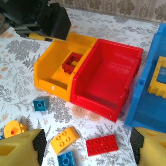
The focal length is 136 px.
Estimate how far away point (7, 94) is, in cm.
41.2
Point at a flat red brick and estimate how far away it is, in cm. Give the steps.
Position in the image: (102, 144)
Edges: (87, 148), (116, 142)
Span in pixels = sqrt((116 - 87)^2 + (148 - 142)^2) = 30 px
Physical span ≈ 6.3 cm
Depth = focal length * physical span / span in pixels = 136 * 6.3 / 30 = 28.6 cm
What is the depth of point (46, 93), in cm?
39.0
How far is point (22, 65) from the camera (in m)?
0.467
